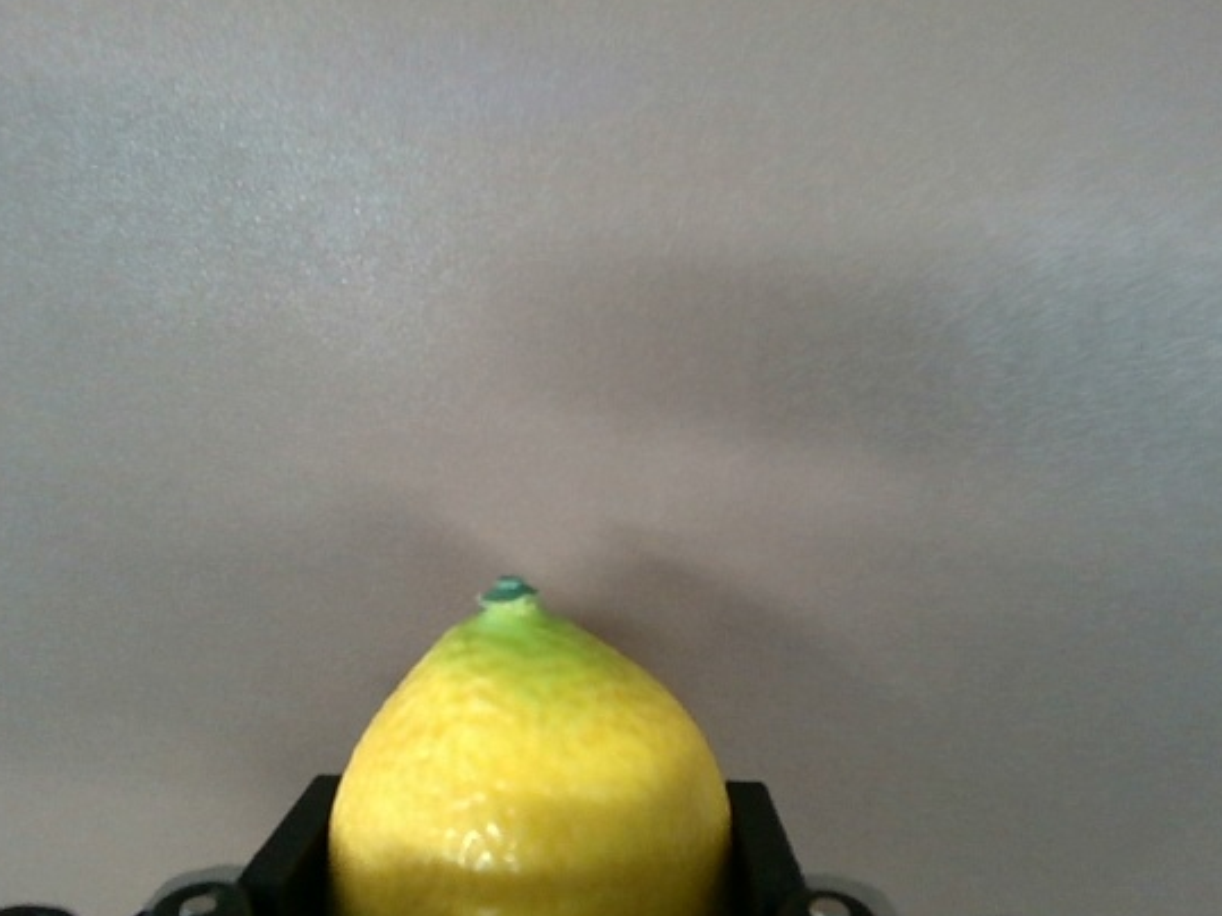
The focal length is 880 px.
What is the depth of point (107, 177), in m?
0.165
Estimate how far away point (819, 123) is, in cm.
15.8
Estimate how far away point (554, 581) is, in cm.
18.3
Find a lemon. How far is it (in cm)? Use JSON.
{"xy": [529, 819], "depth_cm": 11.4}
